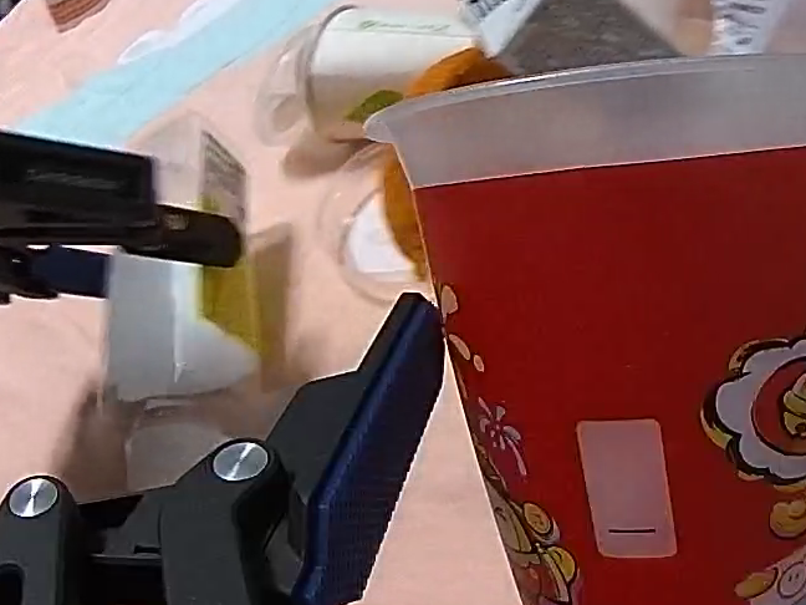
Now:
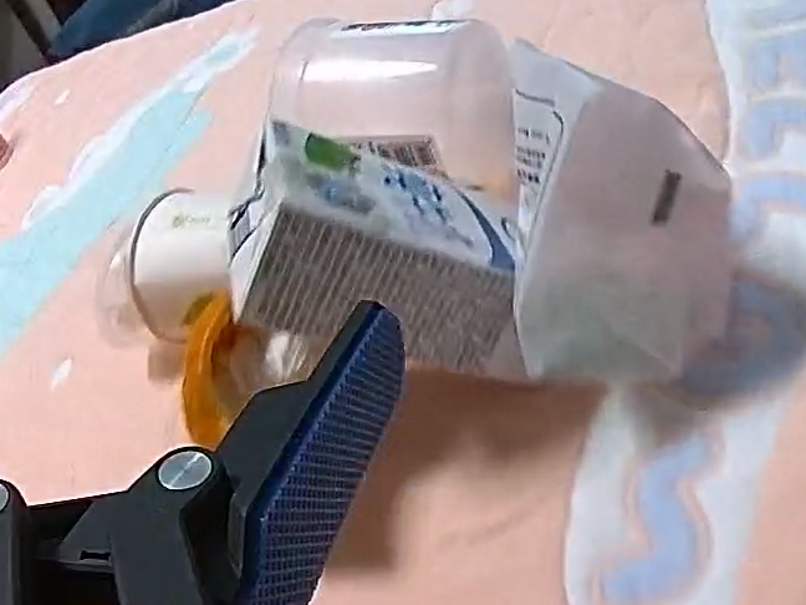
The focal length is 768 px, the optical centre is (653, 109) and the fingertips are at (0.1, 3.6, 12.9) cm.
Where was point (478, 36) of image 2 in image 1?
out of view
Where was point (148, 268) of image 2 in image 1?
[329, 61]
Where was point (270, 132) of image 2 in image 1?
out of view
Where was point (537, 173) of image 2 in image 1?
[758, 5]
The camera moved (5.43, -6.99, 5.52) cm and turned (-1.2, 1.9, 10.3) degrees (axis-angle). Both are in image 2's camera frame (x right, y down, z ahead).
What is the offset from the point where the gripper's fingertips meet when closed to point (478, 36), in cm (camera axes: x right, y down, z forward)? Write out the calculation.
In image 1: out of view, so can't triangulate
Estimated depth ≈ 32.8 cm
Right of the camera ≈ -7.6 cm
Down from the camera ≈ -3.2 cm
From the fingertips = (right, down, depth) - fingertips = (-7.6, -3.2, 32.8) - (0.1, 3.6, 12.9) = (-7.7, -6.8, 19.9) cm
Would closing now pinch that exact spot? no
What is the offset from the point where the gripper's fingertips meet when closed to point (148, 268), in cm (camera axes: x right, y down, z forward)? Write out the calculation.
In image 1: (329, 61)
Lens distortion: too large to triangulate
Estimated depth ≈ 27.5 cm
Right of the camera ≈ -21.9 cm
Down from the camera ≈ 6.9 cm
From the fingertips = (right, down, depth) - fingertips = (-21.9, 6.9, 27.5) - (0.1, 3.6, 12.9) = (-22.0, 3.3, 14.6) cm
Would closing now pinch that exact spot? no
